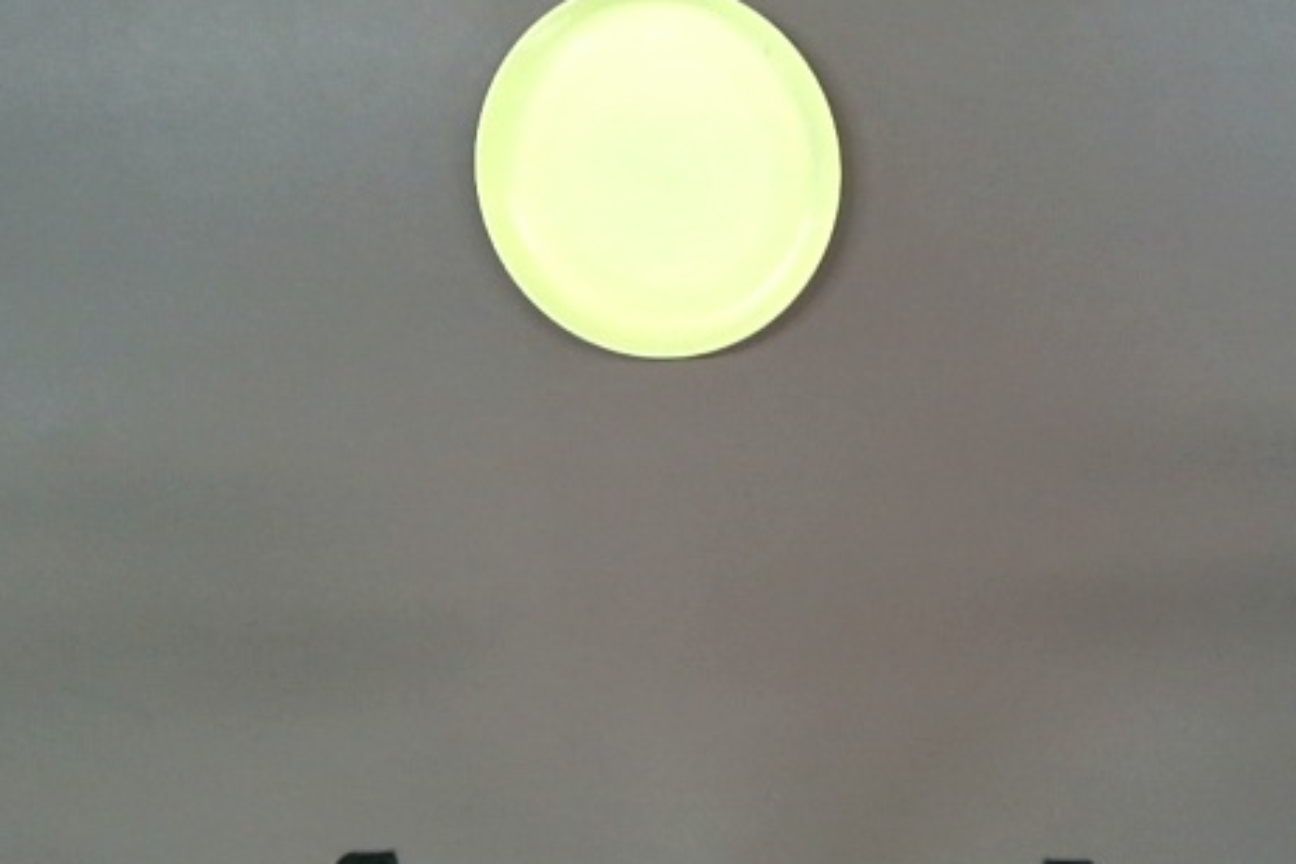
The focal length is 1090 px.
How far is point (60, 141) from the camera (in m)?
0.562
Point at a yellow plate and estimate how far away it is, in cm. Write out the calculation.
Pixel: (657, 152)
Edges: (525, 35), (789, 299)
Size in pixels = sqrt((789 - 525)^2 + (299 - 35)^2) = 373 px
True size ≈ 18.4 cm
Depth = focal length * true size / size in pixels = 1090 * 18.4 / 373 = 53.8 cm
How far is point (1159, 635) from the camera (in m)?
0.635
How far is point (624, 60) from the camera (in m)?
0.544
